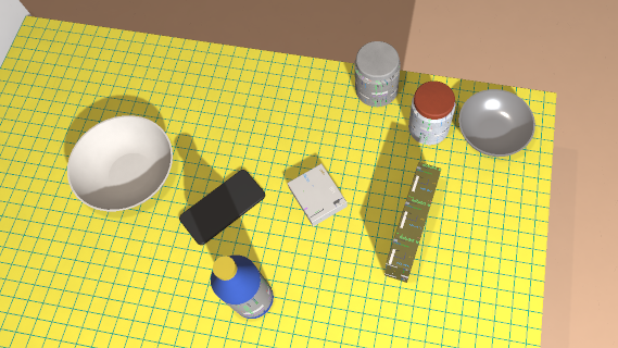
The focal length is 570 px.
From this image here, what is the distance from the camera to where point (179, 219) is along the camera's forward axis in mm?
1023

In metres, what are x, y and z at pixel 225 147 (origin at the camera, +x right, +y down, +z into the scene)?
(-0.153, -0.049, 1.080)

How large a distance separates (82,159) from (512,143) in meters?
0.776

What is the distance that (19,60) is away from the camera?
1.203m

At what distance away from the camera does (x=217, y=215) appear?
1018 mm

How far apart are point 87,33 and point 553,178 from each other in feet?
4.449

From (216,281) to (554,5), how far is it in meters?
1.729

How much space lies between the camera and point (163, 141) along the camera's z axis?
1.059 meters

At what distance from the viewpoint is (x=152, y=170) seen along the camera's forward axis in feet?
3.513

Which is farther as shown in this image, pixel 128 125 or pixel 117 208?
pixel 128 125

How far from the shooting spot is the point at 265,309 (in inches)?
36.63

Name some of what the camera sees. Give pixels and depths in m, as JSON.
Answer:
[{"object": "bottle", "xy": [241, 286], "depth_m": 0.802}, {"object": "bowl", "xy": [120, 163], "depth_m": 1.083}, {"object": "phone", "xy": [222, 207], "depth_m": 1.024}]

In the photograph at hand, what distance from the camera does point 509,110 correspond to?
103.9 cm

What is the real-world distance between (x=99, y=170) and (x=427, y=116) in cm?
59.8

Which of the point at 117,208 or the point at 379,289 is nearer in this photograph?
the point at 379,289

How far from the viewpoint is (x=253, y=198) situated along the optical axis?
3.362 ft

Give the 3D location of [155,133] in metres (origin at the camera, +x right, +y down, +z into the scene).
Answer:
(-0.275, -0.073, 1.066)
